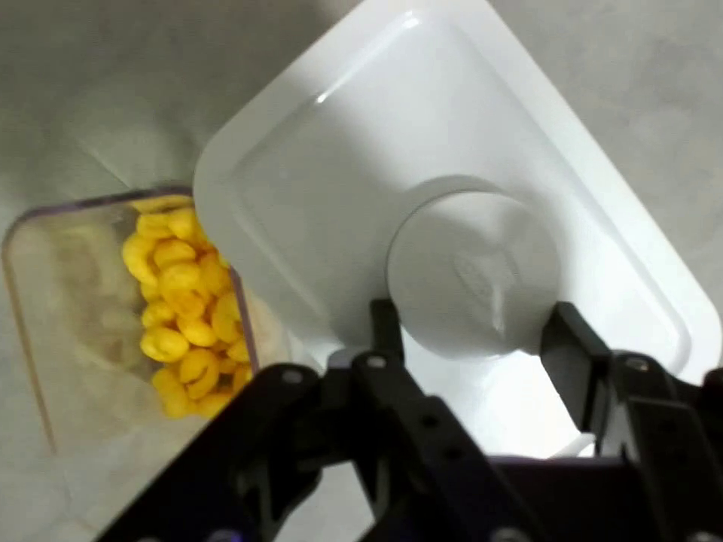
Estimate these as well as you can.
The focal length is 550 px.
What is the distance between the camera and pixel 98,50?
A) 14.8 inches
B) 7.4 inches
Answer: A
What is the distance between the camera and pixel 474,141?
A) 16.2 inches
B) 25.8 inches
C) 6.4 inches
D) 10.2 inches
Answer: C
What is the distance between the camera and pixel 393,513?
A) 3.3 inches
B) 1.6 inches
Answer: A
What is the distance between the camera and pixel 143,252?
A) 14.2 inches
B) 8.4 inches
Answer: A
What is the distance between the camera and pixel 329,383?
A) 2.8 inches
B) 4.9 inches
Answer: B
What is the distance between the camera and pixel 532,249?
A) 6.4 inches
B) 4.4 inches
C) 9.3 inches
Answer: A
